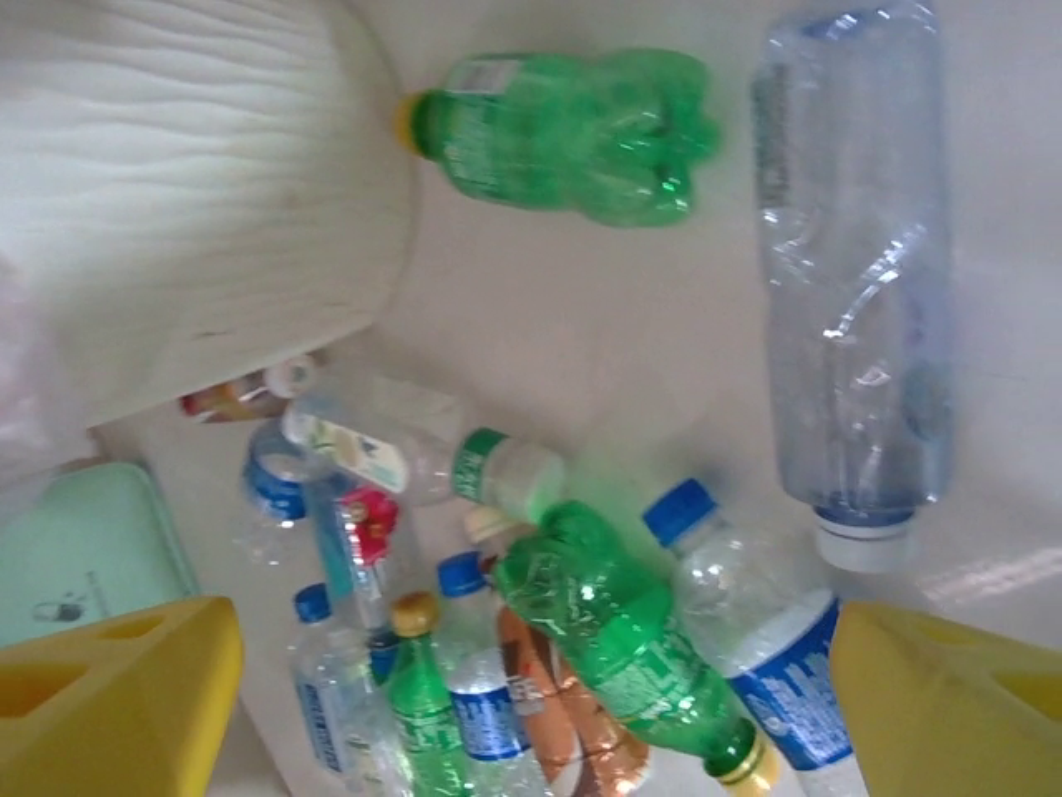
> Which direction, right or left, is a sideways-moving arm going if it passes over the Pocari bottle @ (754, 601) before the green bottle @ (540, 132)?
left
> Packing a shelf left to right in the order shown in the photo, does the Pocari bottle @ (754, 601) go in after or before the green bottle @ (540, 132)?
after
> Comparing the green bottle @ (540, 132) with the cap @ (687, 505), is it an error to call the green bottle @ (540, 132) the smaller one?
yes
> If the green bottle @ (540, 132) were used as a stand-in for the size of the cap @ (687, 505), would that underestimate or overestimate the size of the cap @ (687, 505)?
overestimate
